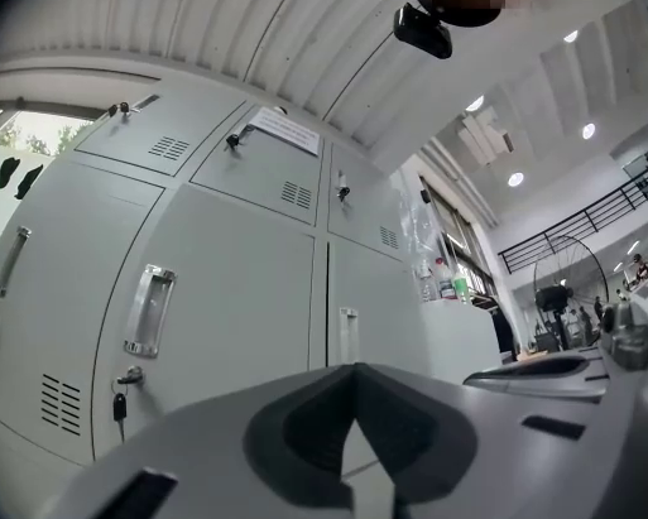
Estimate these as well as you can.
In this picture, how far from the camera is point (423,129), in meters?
1.222 meters.

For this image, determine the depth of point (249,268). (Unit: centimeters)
29.8 centimeters.

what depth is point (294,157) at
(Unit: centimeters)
49.1 centimeters.

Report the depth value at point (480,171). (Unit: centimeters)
362.3 centimeters.

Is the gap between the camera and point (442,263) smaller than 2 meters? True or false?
True.

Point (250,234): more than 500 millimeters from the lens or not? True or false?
False.

